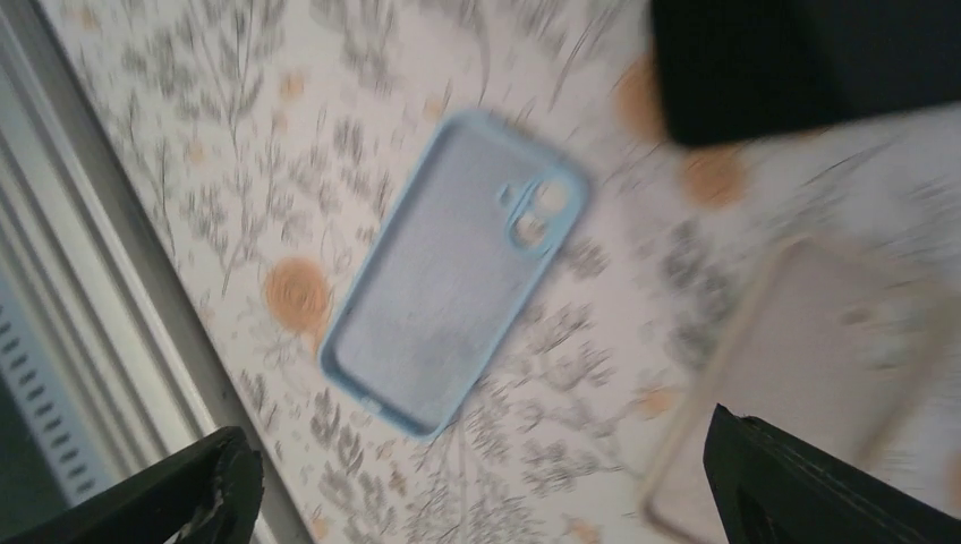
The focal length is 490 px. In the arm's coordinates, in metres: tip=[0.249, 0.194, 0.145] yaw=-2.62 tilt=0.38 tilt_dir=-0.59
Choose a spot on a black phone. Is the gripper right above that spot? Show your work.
Black phone: pixel (775, 67)
Spot straight below the gripper: (547, 316)
Gap right in the picture ~ 0.092 m
Gap up in the picture ~ 0.105 m
Picture right, in the arm's axes = (cos(yaw), sin(yaw)) = (cos(-2.62), sin(-2.62)) = (-0.867, -0.498)
Picture up, in the arm's axes = (-sin(yaw), cos(yaw)) = (0.498, -0.867)
Move = gap right * picture right + gap up * picture up = 0.092 * (-0.867, -0.498) + 0.105 * (0.498, -0.867) = (-0.027, -0.137) m
New position = tip + move = (0.249, 0.194) + (-0.027, -0.137) = (0.222, 0.057) m
Distance to move = sqrt((-0.027)**2 + (-0.137)**2) = 0.140 m
Lined up (within 0.02 m)? 0.140 >= 0.02, so no
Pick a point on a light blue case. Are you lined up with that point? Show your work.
Light blue case: pixel (488, 209)
Spot straight below the gripper: (547, 316)
Gap right in the picture ~ -0.028 m
Gap up in the picture ~ 0.052 m
Picture right, in the arm's axes = (cos(yaw), sin(yaw)) = (cos(-2.62), sin(-2.62)) = (-0.867, -0.498)
Picture up, in the arm's axes = (-sin(yaw), cos(yaw)) = (0.498, -0.867)
Move = gap right * picture right + gap up * picture up = -0.028 * (-0.867, -0.498) + 0.052 * (0.498, -0.867) = (0.050, -0.031) m
New position = tip + move = (0.249, 0.194) + (0.050, -0.031) = (0.299, 0.163) m
Distance to move = sqrt(0.050**2 + (-0.031)**2) = 0.059 m
Lined up (within 0.02 m)? 0.059 >= 0.02, so no
